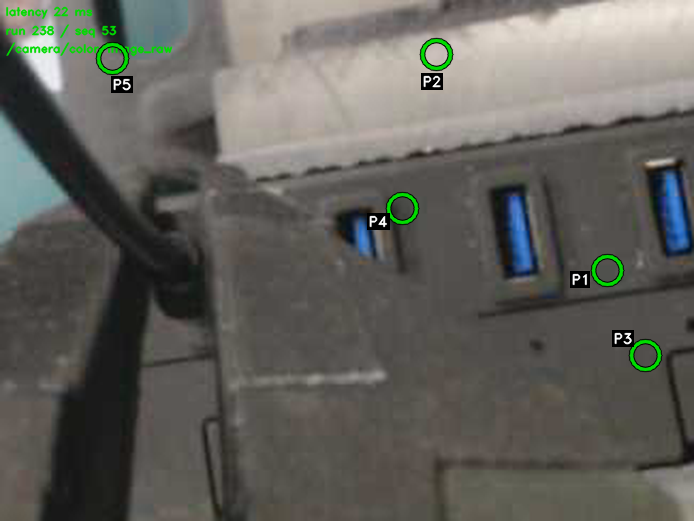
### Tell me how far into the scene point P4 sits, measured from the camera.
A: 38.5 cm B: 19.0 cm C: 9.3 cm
B

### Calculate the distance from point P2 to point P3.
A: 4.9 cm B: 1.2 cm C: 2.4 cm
A

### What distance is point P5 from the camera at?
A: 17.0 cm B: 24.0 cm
B

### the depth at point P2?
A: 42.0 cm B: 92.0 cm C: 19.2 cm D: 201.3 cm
C

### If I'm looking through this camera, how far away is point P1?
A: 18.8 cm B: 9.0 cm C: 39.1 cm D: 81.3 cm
A

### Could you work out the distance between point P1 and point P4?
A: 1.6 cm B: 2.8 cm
B

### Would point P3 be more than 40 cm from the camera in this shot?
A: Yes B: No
B

